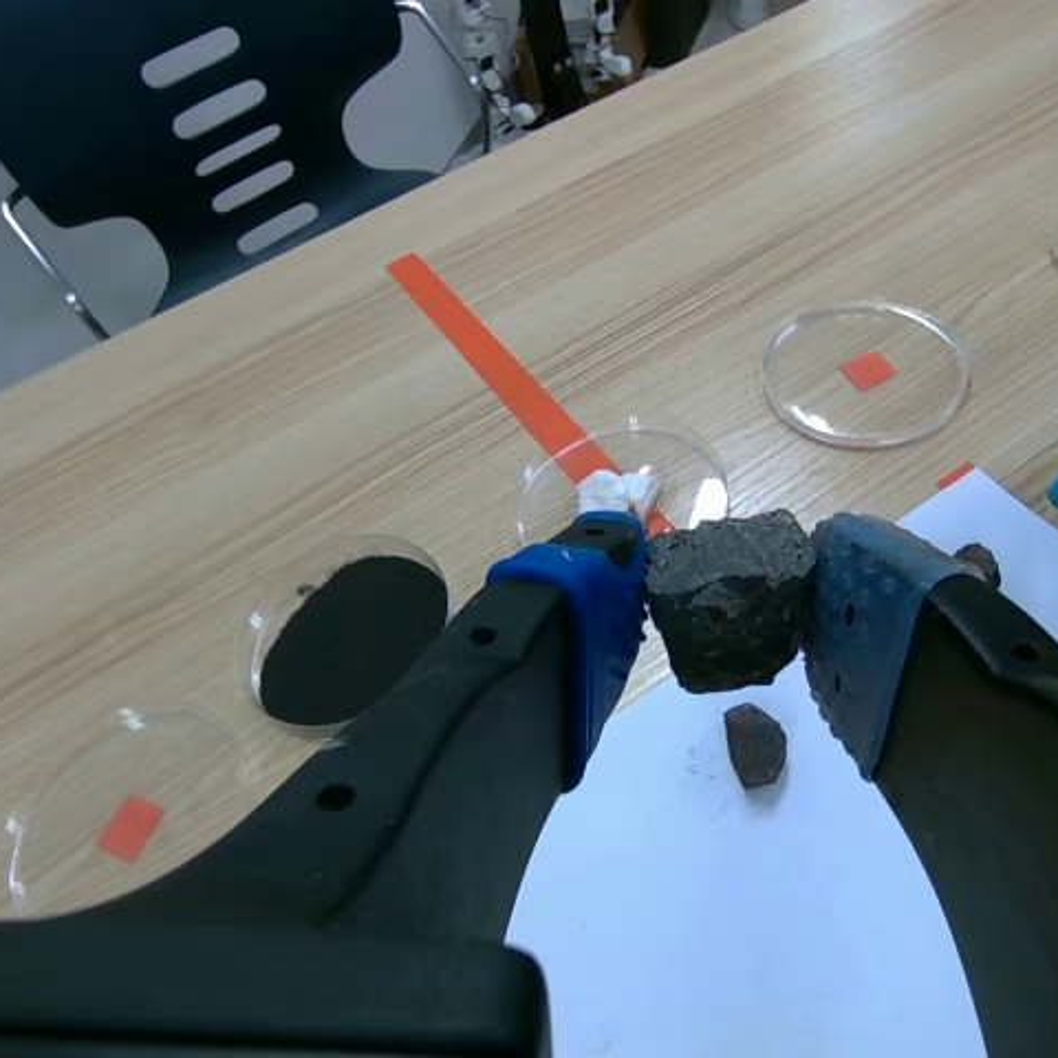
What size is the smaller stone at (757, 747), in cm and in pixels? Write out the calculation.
Real size ≈ 2.7 cm
Opposite edges: (750, 703), (764, 785)
Size in pixels = √((764 - 750)² + (785 - 703)²) = 83 px
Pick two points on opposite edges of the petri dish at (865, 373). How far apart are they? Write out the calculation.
Real size ≈ 9.3 cm
Opposite edges: (761, 373), (968, 373)
Size in pixels = 968 - 761 = 207 px
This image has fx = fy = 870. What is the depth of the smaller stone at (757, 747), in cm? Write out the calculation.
Distance from the camera = focal length · real size / size in pixels = 870 · 2.7 / 83 = 28.3 cm
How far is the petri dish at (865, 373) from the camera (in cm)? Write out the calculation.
Distance from the camera = focal length · real size / size in pixels = 870 · 9.3 / 207 = 39.1 cm
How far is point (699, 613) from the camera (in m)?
0.128
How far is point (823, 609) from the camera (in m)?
0.132
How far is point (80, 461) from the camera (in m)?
0.442
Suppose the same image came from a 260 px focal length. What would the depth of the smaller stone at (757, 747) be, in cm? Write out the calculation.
Distance from the camera = focal length · real size / size in pixels = 260 · 2.7 / 83 = 8.5 cm
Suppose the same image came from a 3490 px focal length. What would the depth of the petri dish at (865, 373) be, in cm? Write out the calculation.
Distance from the camera = focal length · real size / size in pixels = 3490 · 9.3 / 207 = 156.8 cm
